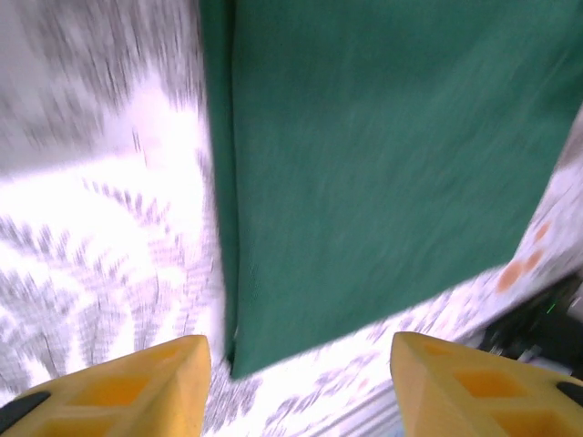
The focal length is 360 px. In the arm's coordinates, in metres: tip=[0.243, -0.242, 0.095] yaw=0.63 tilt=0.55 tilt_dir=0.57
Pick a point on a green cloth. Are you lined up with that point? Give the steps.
Green cloth: at (389, 134)
Going straight down, the gripper lands at: (201, 224)
Offset right in the image ≈ 0.099 m
Offset up in the image ≈ 0.027 m
Image right, in the arm's axes = (cos(yaw), sin(yaw)) = (cos(0.63), sin(0.63)) = (0.808, 0.589)
Image up, in the arm's axes = (-sin(yaw), cos(yaw)) = (-0.589, 0.808)
Move = offset right × image right + offset up × image up = 0.099 × (0.808, 0.589) + 0.027 × (-0.589, 0.808) = (0.064, 0.080) m
New position = tip + move = (0.243, -0.242) + (0.064, 0.080) = (0.307, -0.162) m
Length of the move = √(0.064² + 0.080²) = 0.102 m
Lined up (within 0.02 m)? 0.102 ≥ 0.02, so no
